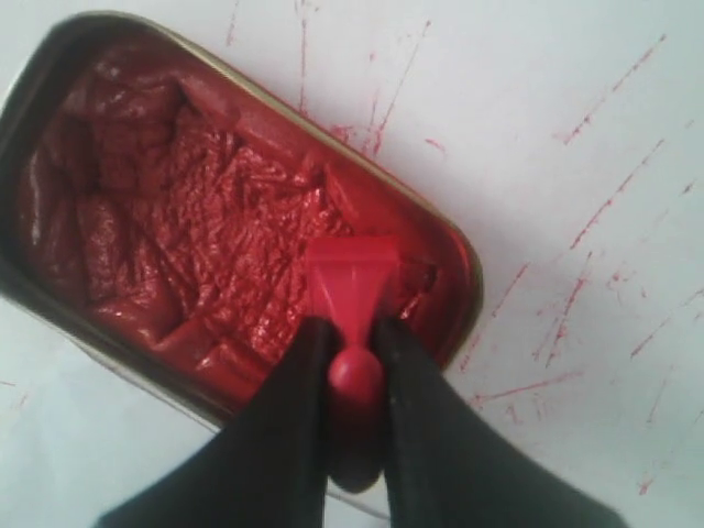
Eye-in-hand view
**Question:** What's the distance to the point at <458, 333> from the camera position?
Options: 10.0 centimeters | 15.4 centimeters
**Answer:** 15.4 centimeters

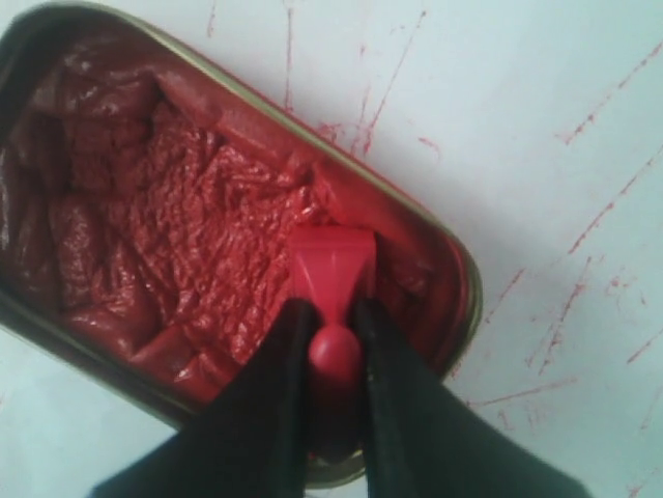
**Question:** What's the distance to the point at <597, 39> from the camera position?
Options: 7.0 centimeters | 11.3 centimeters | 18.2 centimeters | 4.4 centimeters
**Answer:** 11.3 centimeters

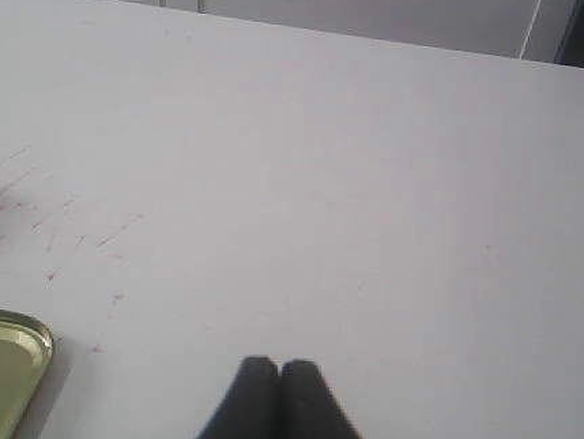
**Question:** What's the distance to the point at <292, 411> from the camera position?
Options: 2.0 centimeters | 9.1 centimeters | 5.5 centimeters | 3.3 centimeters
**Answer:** 9.1 centimeters

